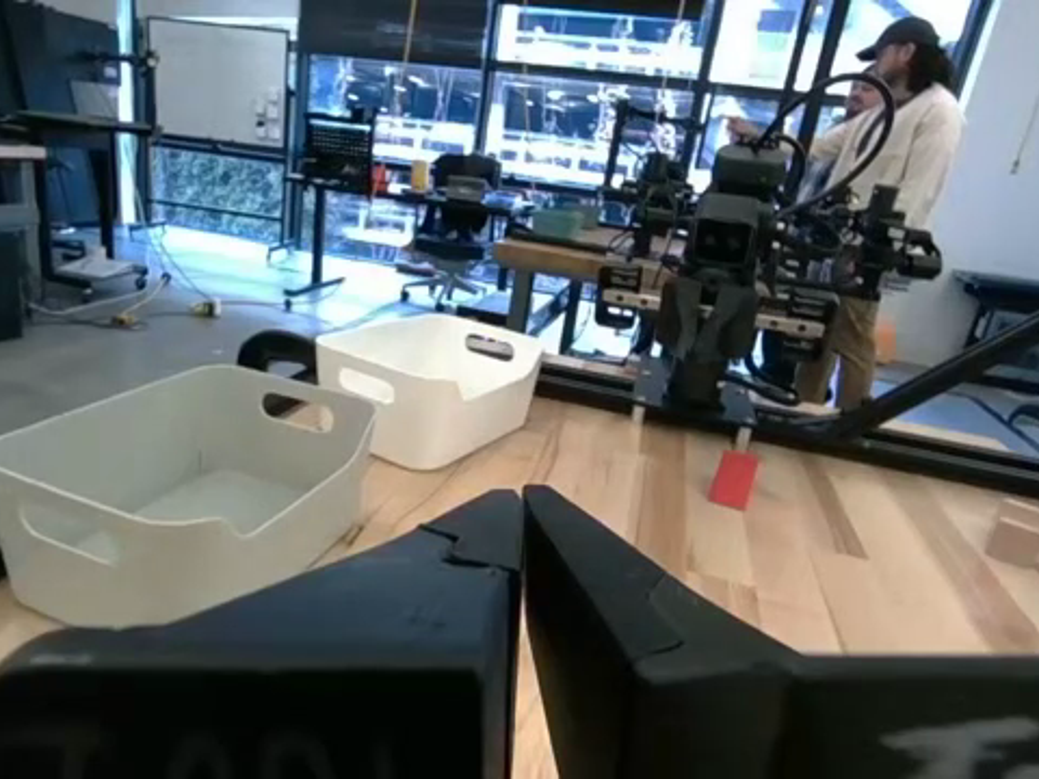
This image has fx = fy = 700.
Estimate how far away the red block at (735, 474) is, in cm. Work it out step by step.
Real size ~ 4.5 cm
Endpoints: (727, 504), (742, 452)
Apparent size = sqrt((742 - 727)**2 + (504 - 452)**2) = 54 px
Depth = focal length * real size / apparent size = 700 * 4.5 / 54 = 58.3 cm
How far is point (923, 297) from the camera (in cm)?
432.0
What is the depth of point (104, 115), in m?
3.986
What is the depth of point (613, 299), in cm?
61.3
